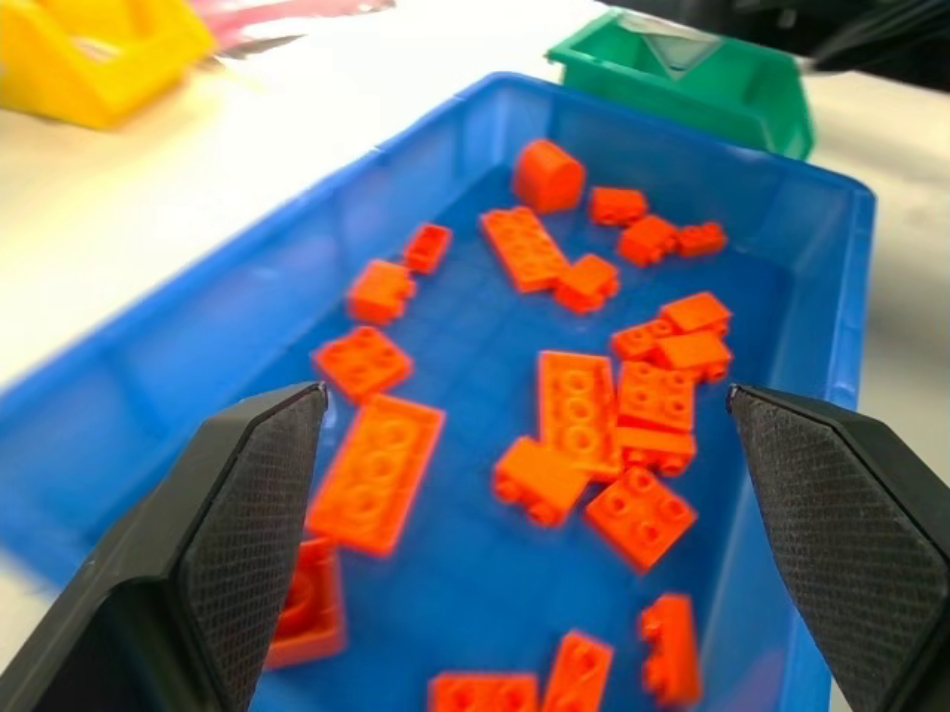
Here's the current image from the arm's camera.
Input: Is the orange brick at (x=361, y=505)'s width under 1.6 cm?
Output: no
